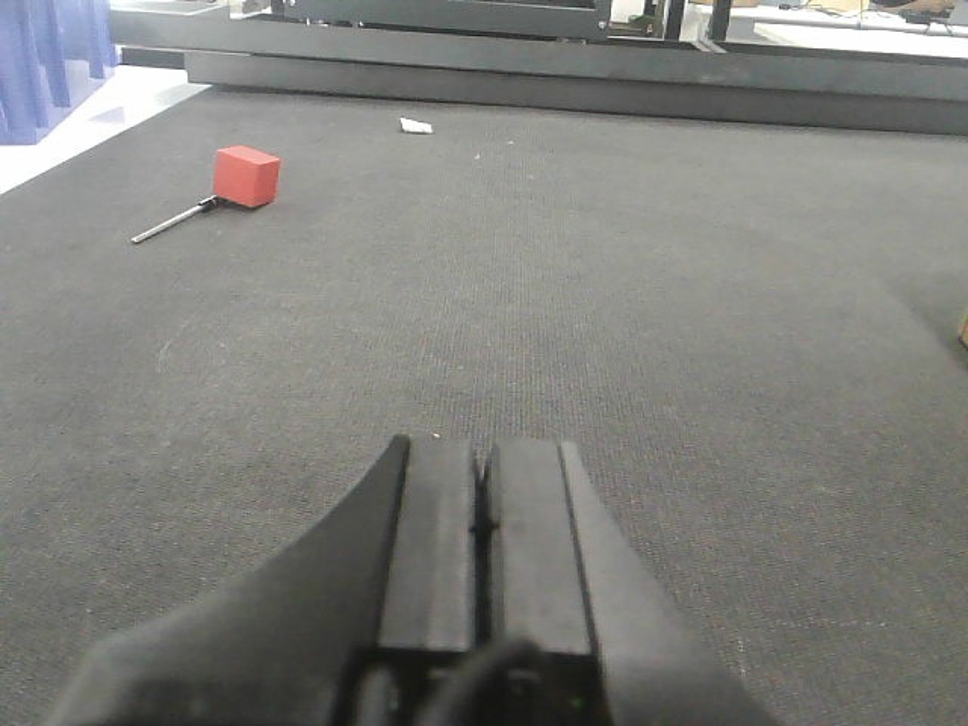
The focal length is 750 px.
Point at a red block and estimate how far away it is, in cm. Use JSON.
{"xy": [247, 173], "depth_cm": 56.1}
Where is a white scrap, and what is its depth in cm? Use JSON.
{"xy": [412, 127], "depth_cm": 82.5}
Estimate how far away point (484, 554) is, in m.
0.09
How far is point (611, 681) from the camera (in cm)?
6.6
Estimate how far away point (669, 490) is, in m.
0.31
